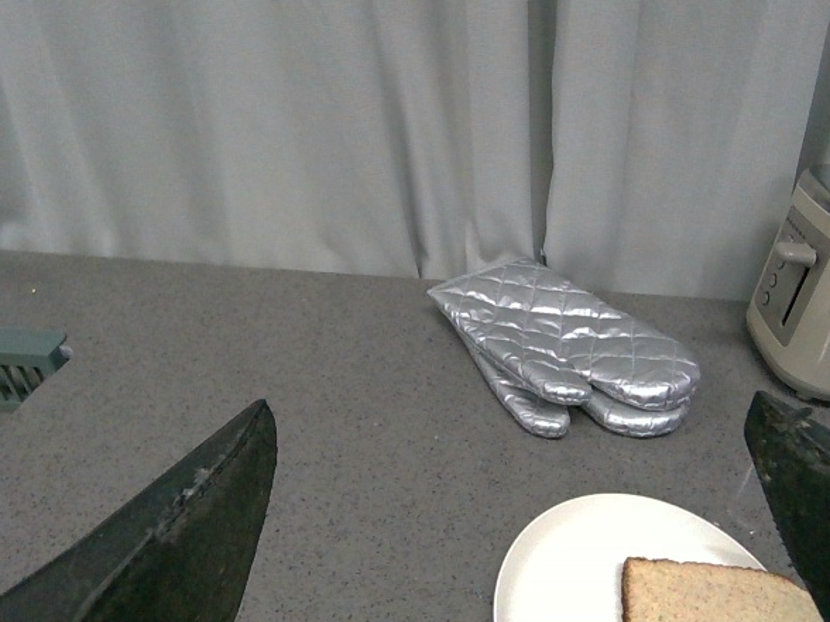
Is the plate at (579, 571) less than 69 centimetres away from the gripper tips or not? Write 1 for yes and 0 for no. 1
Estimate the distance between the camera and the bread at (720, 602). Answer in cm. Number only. 35.2
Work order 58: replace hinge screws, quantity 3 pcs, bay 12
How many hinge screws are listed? The work order lists 3 pcs.
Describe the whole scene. A speckled grey countertop stands in front of a pale grey curtain, with a pair of silver quilted oven mitts near the back. A slice of bread sits on a white plate at the lower right, and a cream toaster is partly visible at the right edge. Dark gripper fingers show at both sides, and part of a grey-green object is at the left edge.
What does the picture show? It shows a grey countertop with silver oven mitts, a toaster and a plate of bread, seen between two dark gripper fingers.
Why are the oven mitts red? The oven mitts are silver, not red.
